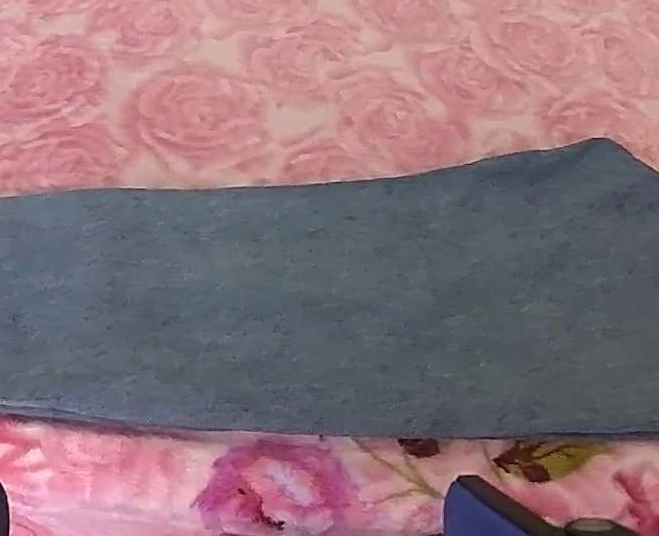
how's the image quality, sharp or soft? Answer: It's a bit soft and grainy, but bright enough to make things out clearly.
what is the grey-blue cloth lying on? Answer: It's lying on pink floral fabric.
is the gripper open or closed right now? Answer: It looks open, with the visible parts at the bottom left and bottom right edges set well apart.
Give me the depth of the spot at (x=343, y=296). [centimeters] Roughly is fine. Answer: 50 cm
